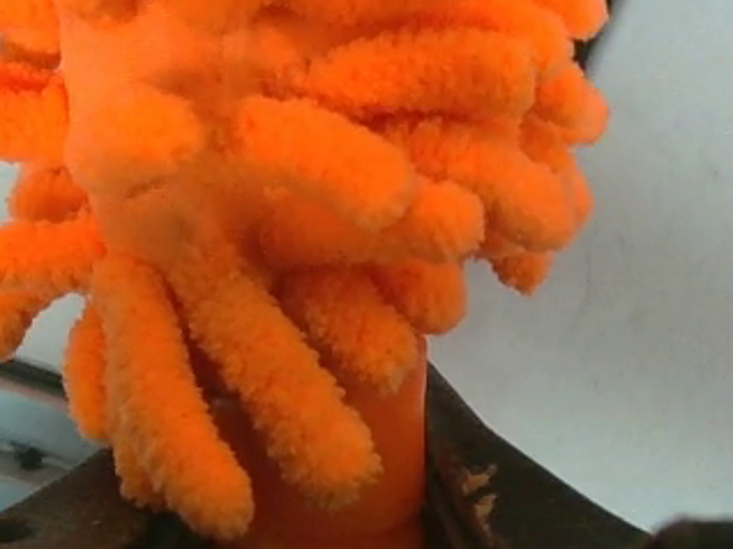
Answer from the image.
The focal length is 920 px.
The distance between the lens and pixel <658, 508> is 22.4 cm.
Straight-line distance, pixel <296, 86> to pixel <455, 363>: 13.5 cm.
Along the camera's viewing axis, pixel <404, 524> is 9.5 cm out.
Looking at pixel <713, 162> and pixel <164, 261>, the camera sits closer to pixel <164, 261>.
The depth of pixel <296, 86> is 8.0 cm.
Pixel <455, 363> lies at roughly 20.7 cm from the camera.
